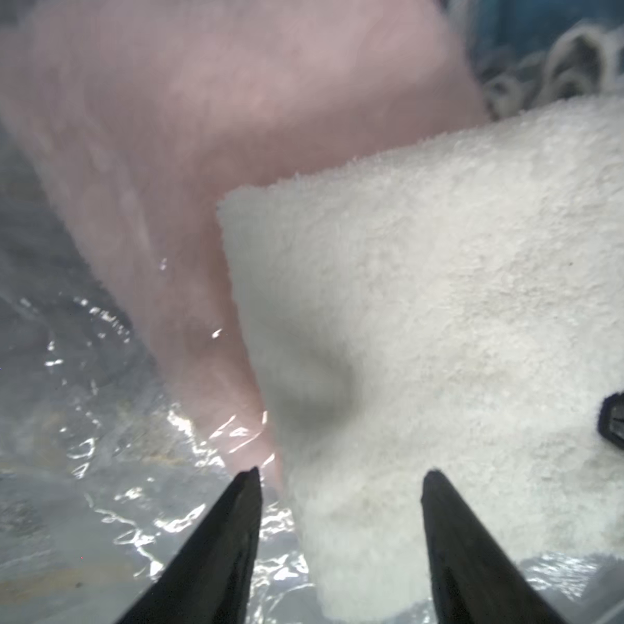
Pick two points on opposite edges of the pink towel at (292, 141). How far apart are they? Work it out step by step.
True size ≈ 17.0 cm
Edge pixels: (92, 271), (457, 34)
Apparent size = √((457 − 92)² + (271 − 34)²) = 435 px
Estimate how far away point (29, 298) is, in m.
0.115
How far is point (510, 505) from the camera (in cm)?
14.5
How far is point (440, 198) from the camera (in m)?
0.107
